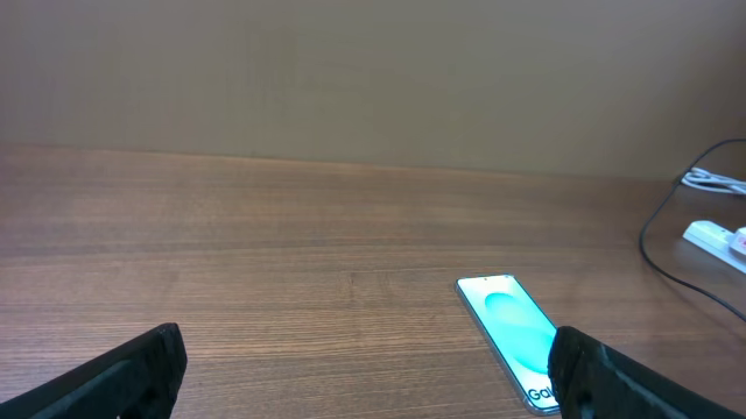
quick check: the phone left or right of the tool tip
To line up with the phone, the gripper must shift right.

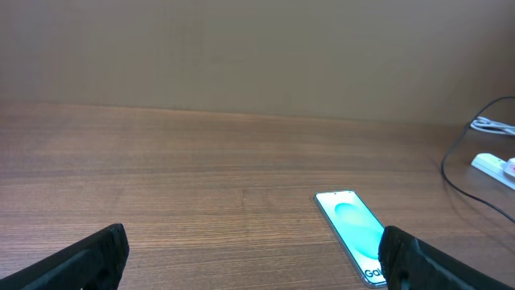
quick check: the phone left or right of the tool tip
To line up with the phone, the gripper must shift right.

